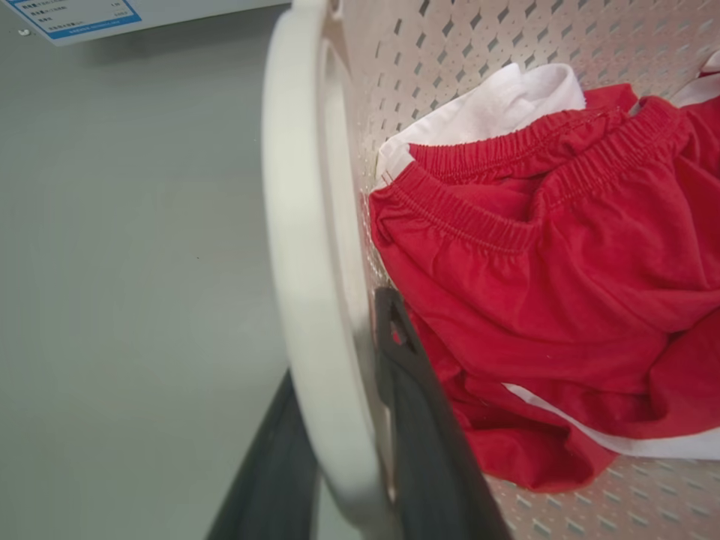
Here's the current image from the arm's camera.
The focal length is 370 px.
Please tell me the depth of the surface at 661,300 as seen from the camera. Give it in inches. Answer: 6.2 inches.
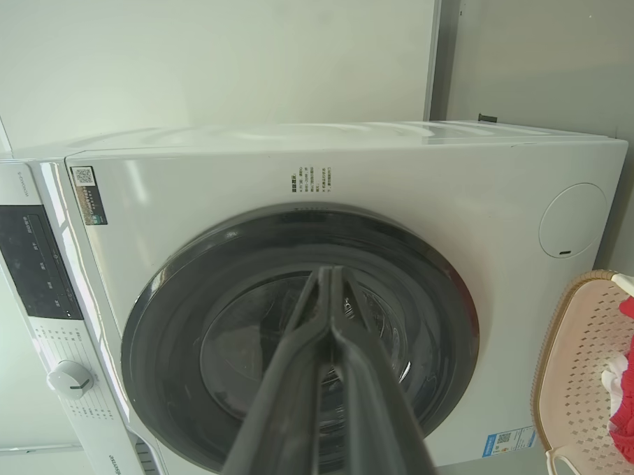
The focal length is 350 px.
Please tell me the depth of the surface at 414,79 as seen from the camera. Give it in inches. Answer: 38.3 inches.
